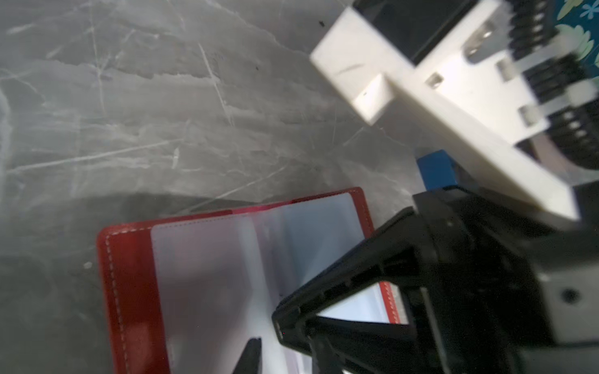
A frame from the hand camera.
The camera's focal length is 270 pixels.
Measure the point at x=284, y=356 to the point at x=0, y=95, straight line. [m] Format: JSON
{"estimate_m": 0.174}
Taking 0.2 meters as the threshold, is the point at x=284, y=356 beyond it from the camera? Format: JSON
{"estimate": false}
Find the depth of the point at x=189, y=152. [m] Format: JSON
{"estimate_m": 0.147}
